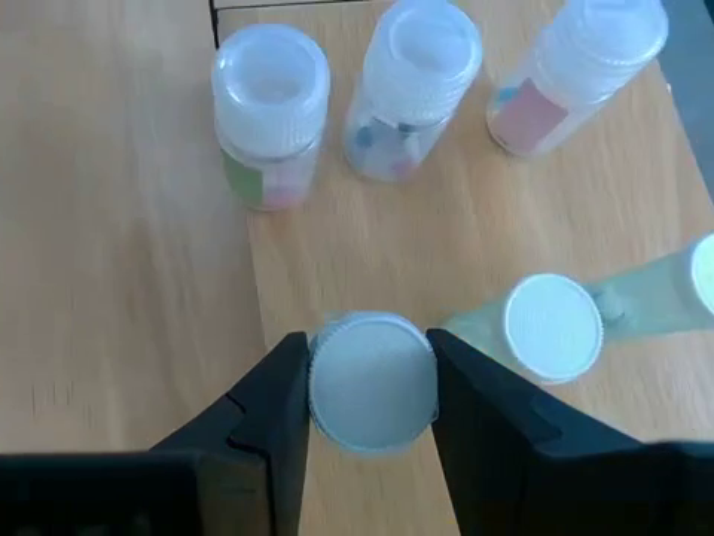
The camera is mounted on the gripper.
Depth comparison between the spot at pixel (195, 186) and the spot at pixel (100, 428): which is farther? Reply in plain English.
The more distant is the spot at pixel (195, 186).
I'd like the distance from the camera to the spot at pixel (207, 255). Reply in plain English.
Estimated at 22 centimetres.
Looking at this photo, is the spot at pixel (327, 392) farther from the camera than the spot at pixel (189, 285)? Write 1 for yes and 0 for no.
0
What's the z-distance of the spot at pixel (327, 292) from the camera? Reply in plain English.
18 centimetres.
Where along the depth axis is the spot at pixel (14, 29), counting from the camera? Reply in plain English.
It's about 23 centimetres away.
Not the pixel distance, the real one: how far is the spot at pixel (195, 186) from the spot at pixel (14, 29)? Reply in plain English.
12 centimetres or so.
